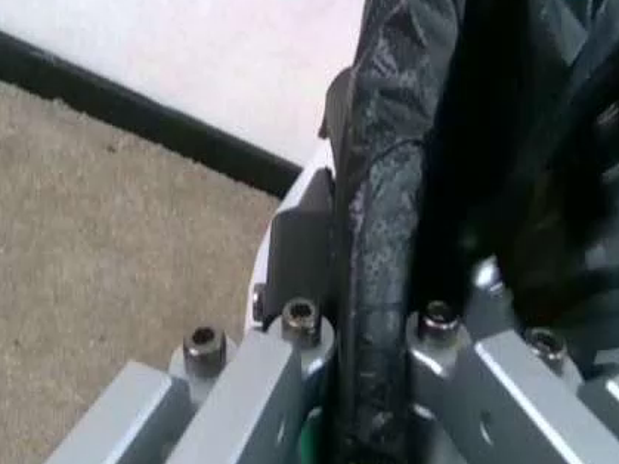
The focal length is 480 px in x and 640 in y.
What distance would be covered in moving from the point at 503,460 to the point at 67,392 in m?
0.466

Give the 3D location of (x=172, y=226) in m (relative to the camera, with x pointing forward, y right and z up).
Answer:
(0.587, -0.170, 0.005)

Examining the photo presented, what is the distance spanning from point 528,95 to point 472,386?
0.048m

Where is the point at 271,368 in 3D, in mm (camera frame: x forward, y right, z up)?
(80, -6, -17)

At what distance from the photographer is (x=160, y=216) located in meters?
0.585

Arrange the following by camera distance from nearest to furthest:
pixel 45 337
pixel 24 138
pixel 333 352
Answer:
pixel 333 352, pixel 45 337, pixel 24 138

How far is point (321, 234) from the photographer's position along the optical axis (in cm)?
11.4

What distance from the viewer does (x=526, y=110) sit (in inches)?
3.98

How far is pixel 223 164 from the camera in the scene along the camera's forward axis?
65.1cm

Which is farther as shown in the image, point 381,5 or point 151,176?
point 151,176

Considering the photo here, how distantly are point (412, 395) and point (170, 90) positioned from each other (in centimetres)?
55.2

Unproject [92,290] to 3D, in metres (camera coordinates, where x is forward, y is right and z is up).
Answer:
(0.507, -0.232, -0.047)

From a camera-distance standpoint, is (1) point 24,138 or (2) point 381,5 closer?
(2) point 381,5

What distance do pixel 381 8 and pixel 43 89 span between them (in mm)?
594

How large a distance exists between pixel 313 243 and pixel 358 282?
0.024m

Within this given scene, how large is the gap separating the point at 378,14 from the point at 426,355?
5.2 cm

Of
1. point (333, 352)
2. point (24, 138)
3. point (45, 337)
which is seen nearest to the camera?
point (333, 352)

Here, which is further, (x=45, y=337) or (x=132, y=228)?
(x=132, y=228)

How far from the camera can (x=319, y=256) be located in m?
0.112

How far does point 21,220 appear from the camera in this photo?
50.2 cm

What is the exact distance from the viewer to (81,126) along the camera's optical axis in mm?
586

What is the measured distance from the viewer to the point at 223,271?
1.948ft

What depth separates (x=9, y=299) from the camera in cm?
46.5
